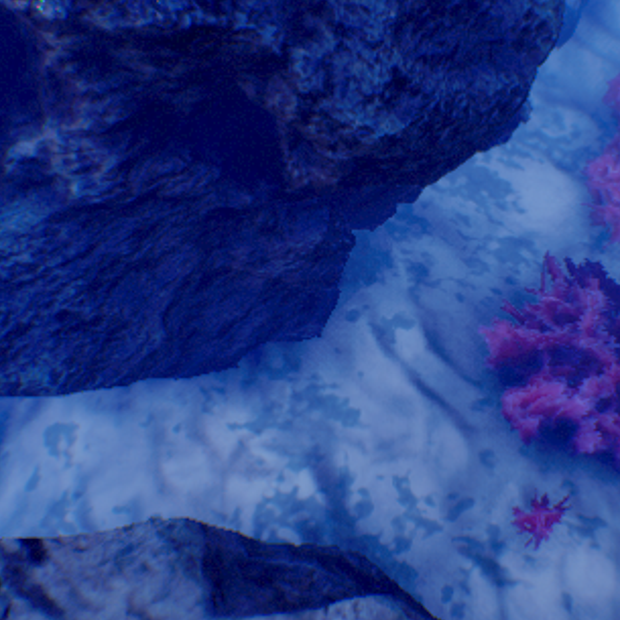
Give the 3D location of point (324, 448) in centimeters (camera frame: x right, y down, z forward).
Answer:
(17, 120, 580)

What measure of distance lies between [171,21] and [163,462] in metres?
4.00

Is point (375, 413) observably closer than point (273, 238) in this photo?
No

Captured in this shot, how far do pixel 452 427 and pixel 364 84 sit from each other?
123 inches

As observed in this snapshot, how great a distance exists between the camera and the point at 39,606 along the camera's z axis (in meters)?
3.25

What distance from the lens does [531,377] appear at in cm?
548

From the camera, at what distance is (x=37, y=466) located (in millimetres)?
6964

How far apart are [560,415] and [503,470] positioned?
664 millimetres

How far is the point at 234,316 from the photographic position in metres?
5.73

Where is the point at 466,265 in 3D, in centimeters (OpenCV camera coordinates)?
(172, -49, 683)

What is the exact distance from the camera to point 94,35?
151 inches

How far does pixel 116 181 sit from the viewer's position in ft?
14.7

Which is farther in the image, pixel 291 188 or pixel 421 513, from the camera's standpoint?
pixel 421 513

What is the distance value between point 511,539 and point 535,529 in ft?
0.68

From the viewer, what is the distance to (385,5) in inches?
149

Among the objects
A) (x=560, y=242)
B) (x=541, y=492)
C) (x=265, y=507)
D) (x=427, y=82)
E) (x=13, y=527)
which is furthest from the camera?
(x=560, y=242)

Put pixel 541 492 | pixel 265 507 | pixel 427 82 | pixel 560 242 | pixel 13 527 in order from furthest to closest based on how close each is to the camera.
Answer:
1. pixel 560 242
2. pixel 13 527
3. pixel 265 507
4. pixel 541 492
5. pixel 427 82

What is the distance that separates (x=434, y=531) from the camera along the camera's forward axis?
5.09 m

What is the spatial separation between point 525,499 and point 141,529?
119 inches

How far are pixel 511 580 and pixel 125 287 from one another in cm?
357

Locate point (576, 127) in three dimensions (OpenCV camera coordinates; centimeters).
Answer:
(344, -236, 785)

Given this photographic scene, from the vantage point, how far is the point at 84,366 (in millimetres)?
5052

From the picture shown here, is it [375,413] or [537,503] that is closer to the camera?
[537,503]
